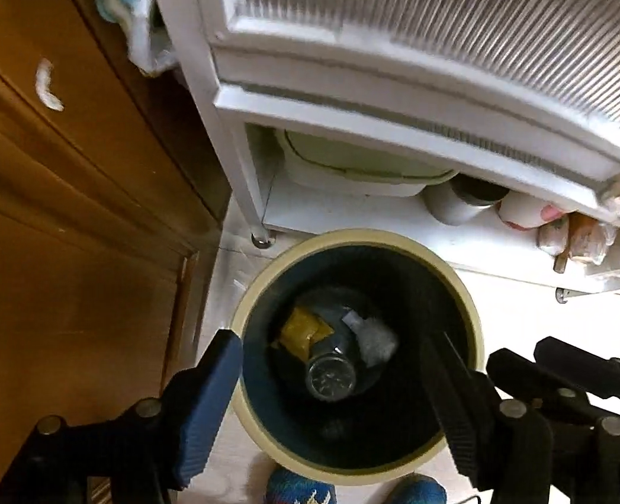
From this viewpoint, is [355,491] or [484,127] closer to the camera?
[484,127]

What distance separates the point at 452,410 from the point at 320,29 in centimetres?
14.0

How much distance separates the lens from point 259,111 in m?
0.174

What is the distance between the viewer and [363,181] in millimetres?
345

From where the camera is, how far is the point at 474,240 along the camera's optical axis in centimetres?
49.4

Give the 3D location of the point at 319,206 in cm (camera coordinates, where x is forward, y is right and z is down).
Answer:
(47.6, 1.2, -5.9)

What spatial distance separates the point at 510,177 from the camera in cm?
18.4

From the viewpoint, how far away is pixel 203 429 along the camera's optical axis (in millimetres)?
80

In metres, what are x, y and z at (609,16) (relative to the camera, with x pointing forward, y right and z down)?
(0.072, 0.100, -0.080)

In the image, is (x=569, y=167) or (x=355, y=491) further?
(x=355, y=491)

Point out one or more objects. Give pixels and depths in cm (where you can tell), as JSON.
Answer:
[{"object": "white cabinet", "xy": [402, 115]}, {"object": "yellow wrapper", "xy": [302, 333]}, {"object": "round bin", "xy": [452, 281], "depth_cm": 32.9}, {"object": "clear bottle", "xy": [331, 378]}]

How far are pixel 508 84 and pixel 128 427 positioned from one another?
18.0 cm

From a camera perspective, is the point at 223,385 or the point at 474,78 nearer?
the point at 223,385

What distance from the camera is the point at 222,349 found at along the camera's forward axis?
10.2 cm

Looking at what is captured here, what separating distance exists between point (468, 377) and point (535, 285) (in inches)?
23.12

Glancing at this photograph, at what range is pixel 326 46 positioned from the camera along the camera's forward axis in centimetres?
13.1

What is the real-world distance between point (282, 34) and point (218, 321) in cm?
48.1

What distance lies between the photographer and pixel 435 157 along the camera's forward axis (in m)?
0.189
